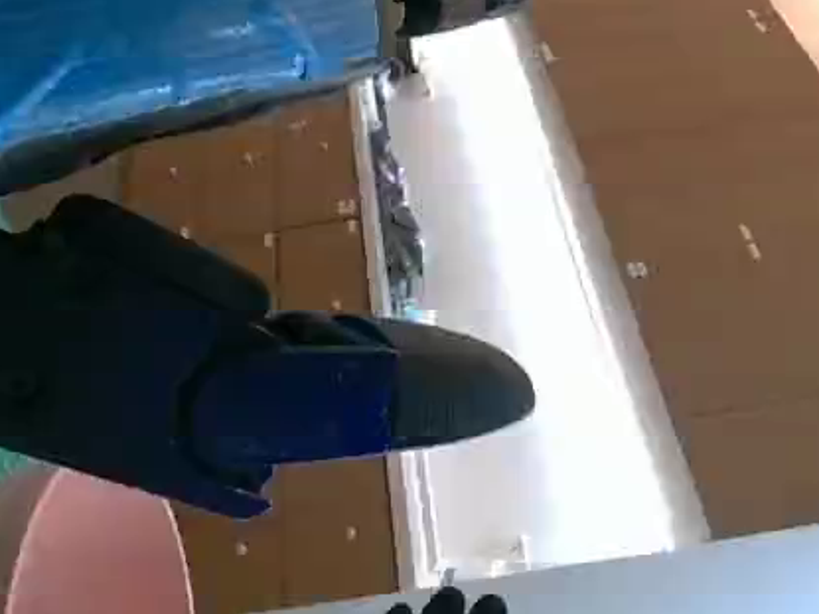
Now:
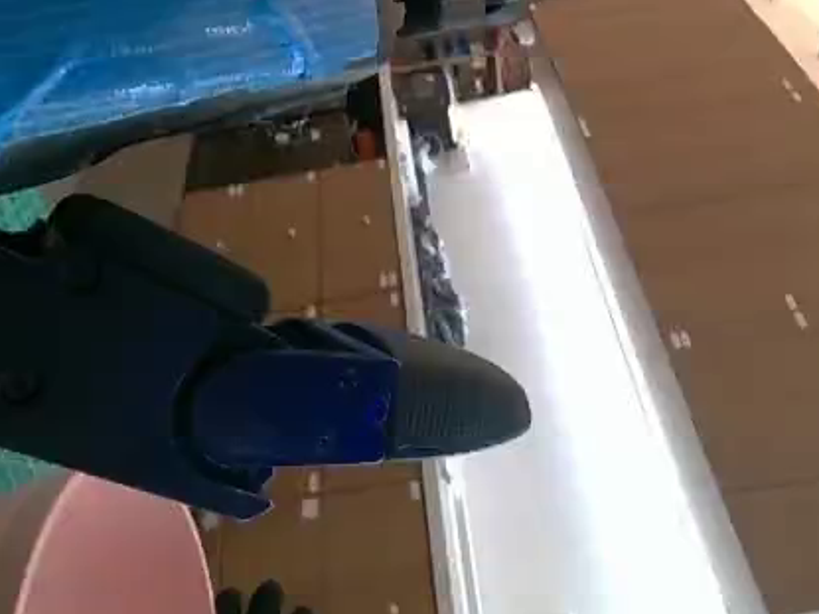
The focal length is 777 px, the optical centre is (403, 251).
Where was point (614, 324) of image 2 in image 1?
[572, 254]
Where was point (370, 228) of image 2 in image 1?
[328, 154]
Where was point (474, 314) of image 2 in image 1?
[433, 244]
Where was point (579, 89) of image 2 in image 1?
[543, 13]
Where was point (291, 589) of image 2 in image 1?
hidden
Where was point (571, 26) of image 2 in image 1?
out of view
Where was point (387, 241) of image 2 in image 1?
[346, 168]
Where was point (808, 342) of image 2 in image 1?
[760, 272]
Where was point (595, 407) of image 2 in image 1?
[551, 335]
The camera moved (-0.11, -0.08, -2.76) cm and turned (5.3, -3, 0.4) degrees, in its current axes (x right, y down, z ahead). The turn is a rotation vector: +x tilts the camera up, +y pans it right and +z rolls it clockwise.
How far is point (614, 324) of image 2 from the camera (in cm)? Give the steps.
In image 1: (572, 254)
Lens distortion: small
Corrected for the turn = (572, 254) rotated by (-5.3, 3, -0.4) degrees = (616, 325)
Disparity in x = 616 - 614 = 2 px, too small to triangulate
Depth by eye ≈ 235.9 cm
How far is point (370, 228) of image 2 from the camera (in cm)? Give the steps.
In image 1: (328, 154)
Lens distortion: small
Corrected for the turn = (328, 154) rotated by (-5.3, 3, -0.4) degrees = (369, 227)
Disparity in x = 369 - 370 = -1 px, too small to triangulate
Depth by eye ≈ 265.4 cm
